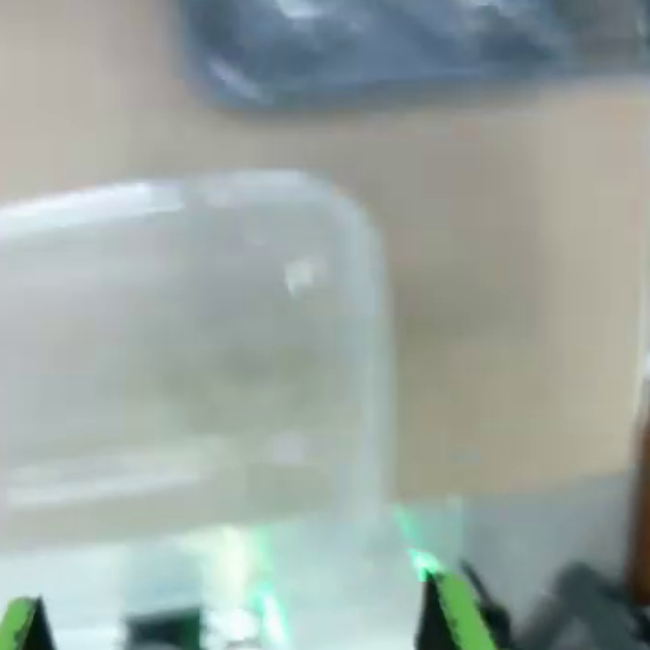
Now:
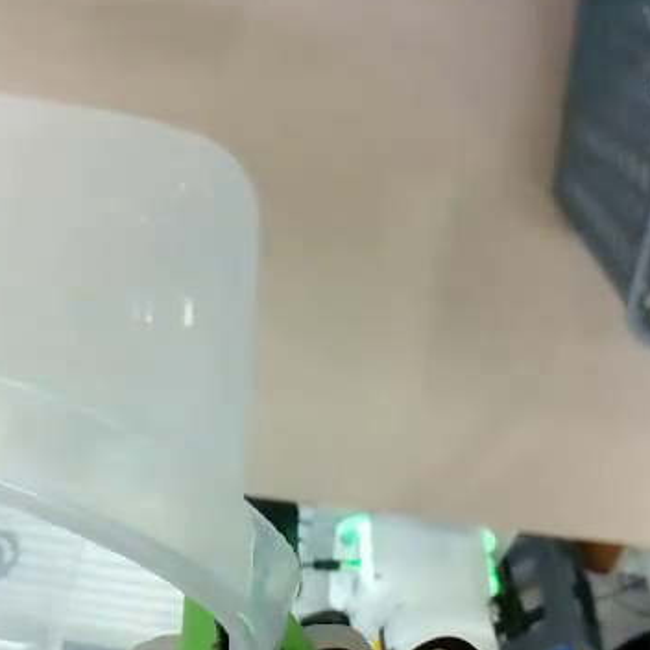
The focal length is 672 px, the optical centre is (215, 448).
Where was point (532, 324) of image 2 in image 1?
[255, 235]
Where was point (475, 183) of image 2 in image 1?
[111, 115]
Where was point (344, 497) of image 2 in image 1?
[162, 522]
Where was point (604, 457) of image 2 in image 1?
[450, 369]
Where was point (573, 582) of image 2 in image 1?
[633, 627]
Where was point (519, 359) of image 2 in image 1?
[265, 281]
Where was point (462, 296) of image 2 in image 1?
[159, 234]
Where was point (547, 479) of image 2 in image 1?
[393, 422]
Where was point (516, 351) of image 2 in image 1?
[255, 274]
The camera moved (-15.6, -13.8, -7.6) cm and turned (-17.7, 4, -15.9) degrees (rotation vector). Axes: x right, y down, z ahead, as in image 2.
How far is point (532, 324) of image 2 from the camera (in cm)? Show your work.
In image 1: (255, 235)
Lens distortion: too large to triangulate
Depth ~ 39.1 cm
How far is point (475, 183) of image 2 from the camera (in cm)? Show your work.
In image 1: (111, 115)
Lens distortion: too large to triangulate
Depth ~ 33.4 cm
